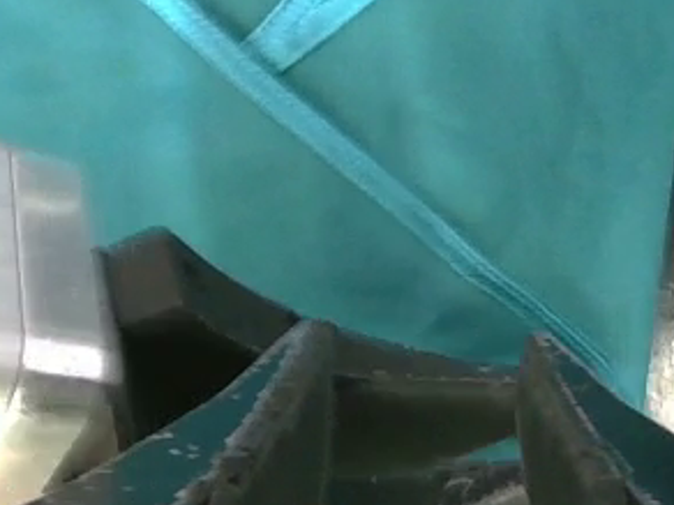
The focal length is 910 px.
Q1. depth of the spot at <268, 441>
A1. I'd estimate 4.1 inches.

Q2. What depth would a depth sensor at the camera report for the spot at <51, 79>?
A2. 11.3 inches from the camera.

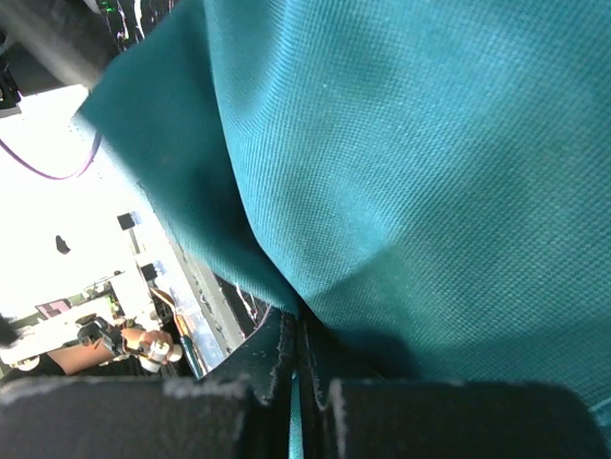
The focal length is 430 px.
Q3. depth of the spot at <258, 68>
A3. I'd estimate 3.3 inches.

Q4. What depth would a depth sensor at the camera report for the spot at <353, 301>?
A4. 3.8 inches from the camera.

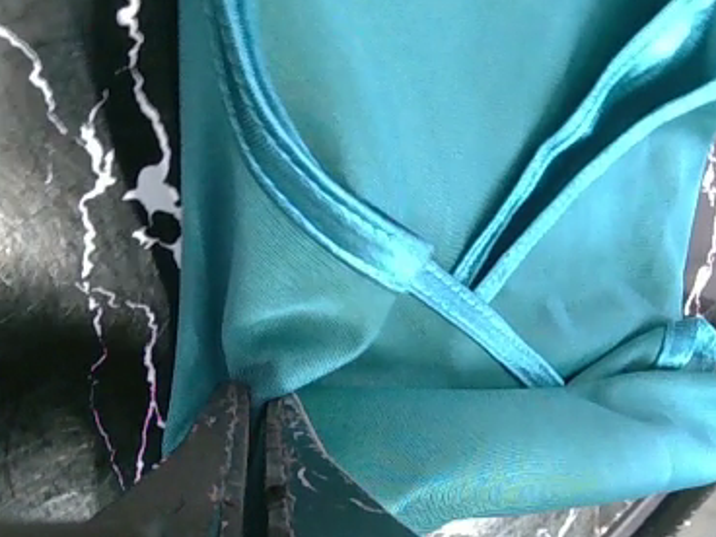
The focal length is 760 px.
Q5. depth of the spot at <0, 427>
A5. I'd estimate 4.8 inches.

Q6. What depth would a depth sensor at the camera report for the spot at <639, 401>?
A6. 9.1 inches from the camera.

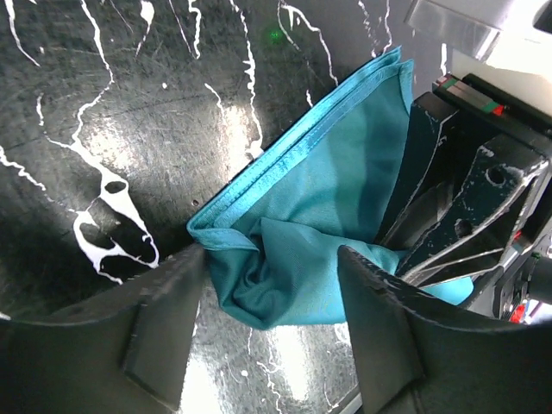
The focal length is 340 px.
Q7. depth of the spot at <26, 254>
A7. I'd estimate 4.4 inches.

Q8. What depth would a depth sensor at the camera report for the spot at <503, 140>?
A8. 5.2 inches from the camera.

